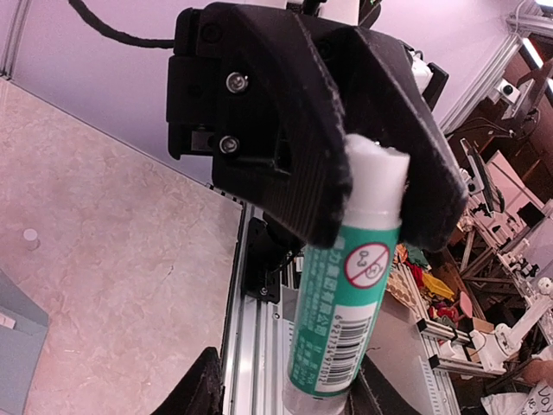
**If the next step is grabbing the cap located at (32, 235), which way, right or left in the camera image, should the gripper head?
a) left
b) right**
a) left

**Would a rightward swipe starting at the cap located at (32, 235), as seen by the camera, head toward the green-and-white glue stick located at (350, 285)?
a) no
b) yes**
b) yes

